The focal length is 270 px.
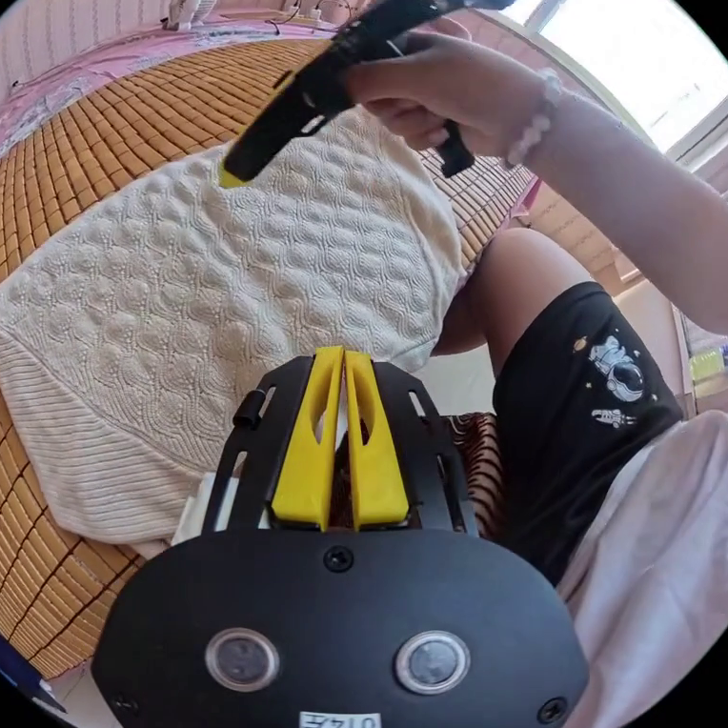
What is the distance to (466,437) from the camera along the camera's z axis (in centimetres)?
27.2

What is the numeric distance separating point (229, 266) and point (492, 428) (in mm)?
280

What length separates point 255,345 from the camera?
0.560 feet

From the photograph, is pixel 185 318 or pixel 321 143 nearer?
pixel 185 318

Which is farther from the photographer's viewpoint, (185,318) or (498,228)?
(498,228)

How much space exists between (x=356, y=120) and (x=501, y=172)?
0.34m

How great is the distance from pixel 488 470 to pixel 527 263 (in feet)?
0.76

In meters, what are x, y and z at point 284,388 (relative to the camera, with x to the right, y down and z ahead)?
(-0.029, 0.009, 0.094)

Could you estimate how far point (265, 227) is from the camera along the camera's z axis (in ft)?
0.64

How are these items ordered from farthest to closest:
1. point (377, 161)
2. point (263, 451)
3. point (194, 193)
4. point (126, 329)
1. point (377, 161)
2. point (194, 193)
3. point (126, 329)
4. point (263, 451)

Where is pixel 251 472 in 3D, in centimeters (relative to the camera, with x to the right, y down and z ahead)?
(-3.1, 3.0, 6.7)

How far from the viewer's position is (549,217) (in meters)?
1.10

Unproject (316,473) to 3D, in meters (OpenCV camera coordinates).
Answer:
(-0.013, 0.030, 0.070)

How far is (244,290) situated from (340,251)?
0.09 meters

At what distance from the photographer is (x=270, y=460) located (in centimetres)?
7.1

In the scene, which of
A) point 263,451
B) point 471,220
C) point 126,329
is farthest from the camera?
point 471,220

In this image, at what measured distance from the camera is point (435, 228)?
254mm

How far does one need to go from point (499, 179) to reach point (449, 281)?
308 millimetres

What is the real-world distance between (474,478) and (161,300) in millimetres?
303

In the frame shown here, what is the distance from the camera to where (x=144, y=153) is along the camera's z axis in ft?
0.59

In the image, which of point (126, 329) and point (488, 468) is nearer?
point (126, 329)

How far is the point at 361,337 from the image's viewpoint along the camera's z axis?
203 mm

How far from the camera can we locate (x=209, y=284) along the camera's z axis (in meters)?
0.17
